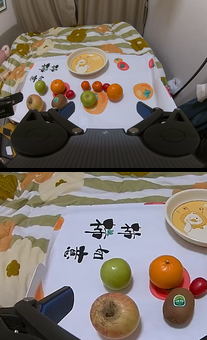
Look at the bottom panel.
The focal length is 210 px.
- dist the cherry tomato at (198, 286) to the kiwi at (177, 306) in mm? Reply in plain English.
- Roughly 60 millimeters.
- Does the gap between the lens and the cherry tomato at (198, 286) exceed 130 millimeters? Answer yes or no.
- yes
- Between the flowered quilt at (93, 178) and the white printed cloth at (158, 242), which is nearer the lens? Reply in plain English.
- The nearer one is the white printed cloth.
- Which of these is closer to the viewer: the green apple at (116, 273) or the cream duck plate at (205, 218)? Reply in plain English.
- Going with the green apple.
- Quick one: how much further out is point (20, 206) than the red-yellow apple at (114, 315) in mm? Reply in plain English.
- By about 681 millimeters.
